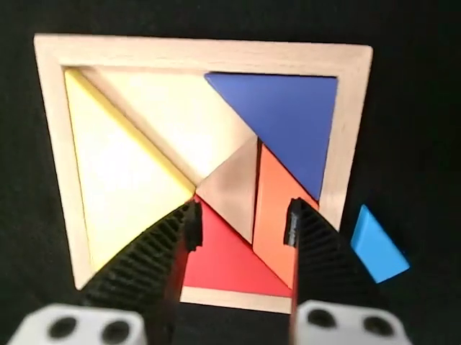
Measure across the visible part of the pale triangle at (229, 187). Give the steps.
Physical size ≈ 2.5 cm
Edge pixels: (199, 185), (255, 189)
Size in the image = √((255 − 199)² + (189 − 185)²) = 56 px
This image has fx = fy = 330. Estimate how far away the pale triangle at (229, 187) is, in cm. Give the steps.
Depth = focal length × physical size / size in the image = 330 × 2.5 / 56 = 14.7 cm
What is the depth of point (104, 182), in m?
0.149
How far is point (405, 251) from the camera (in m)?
0.151
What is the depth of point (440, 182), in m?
0.137
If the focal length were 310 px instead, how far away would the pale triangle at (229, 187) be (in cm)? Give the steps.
Depth = focal length × physical size / size in the image = 310 × 2.5 / 56 = 13.8 cm
